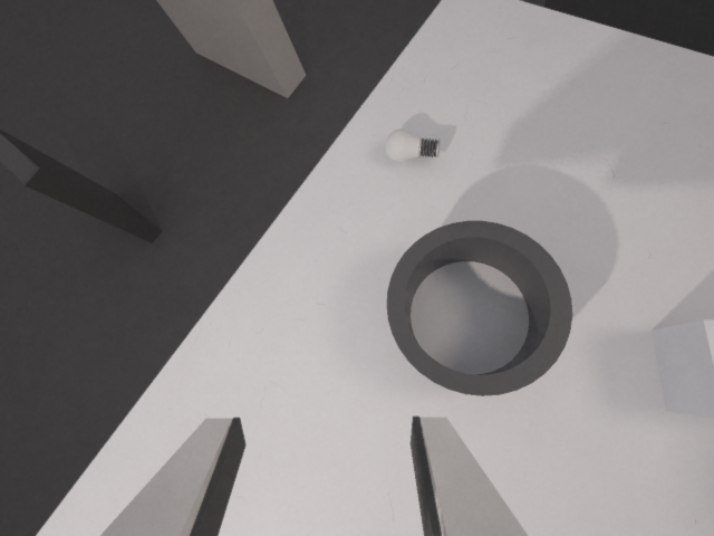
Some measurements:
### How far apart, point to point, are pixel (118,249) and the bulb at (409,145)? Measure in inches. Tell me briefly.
Close to 49.7 inches.

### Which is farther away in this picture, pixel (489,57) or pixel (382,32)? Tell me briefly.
That would be pixel (382,32).

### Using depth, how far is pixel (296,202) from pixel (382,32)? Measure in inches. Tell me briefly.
About 47.1 inches.

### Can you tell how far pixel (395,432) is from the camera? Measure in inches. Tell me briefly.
Close to 9.0 inches.

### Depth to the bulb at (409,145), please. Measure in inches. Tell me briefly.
It's 10.4 inches away.

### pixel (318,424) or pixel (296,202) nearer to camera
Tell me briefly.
Pixel (318,424) is closer to the camera.

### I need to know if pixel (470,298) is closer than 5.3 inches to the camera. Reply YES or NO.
NO

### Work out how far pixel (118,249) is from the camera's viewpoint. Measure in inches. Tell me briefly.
The camera is 47.4 inches from pixel (118,249).

